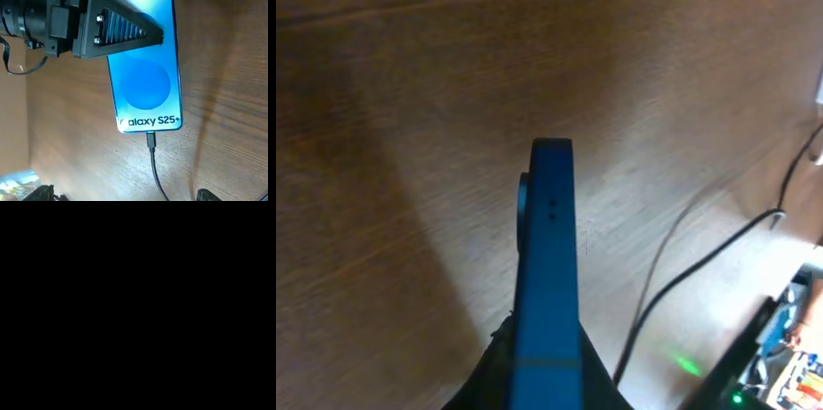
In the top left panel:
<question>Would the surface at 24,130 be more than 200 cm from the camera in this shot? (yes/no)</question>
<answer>no</answer>
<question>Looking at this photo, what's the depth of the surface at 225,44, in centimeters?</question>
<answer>26.1 cm</answer>
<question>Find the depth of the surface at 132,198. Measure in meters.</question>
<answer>0.412 m</answer>
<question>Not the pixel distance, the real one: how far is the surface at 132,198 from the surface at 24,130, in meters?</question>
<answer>0.667 m</answer>
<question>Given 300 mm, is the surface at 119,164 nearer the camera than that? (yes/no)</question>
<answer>no</answer>
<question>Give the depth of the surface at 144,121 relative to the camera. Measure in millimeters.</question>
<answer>282 mm</answer>
